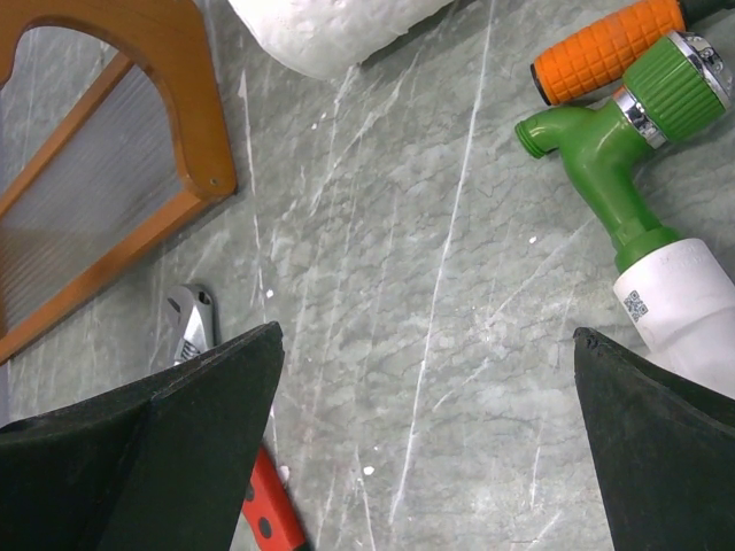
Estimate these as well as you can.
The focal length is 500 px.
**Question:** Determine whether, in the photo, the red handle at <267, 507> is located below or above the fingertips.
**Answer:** The red handle at <267, 507> appears below the fingertips in the photo.

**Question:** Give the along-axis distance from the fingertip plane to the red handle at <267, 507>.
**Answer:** Something like 11 millimetres.

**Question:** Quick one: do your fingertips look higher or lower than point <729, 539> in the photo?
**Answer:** In the photo, the fingertips appear higher than point <729, 539>.

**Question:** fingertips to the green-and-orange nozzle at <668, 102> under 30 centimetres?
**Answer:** Yes.

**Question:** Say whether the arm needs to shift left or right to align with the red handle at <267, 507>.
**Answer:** Left, no doubt.

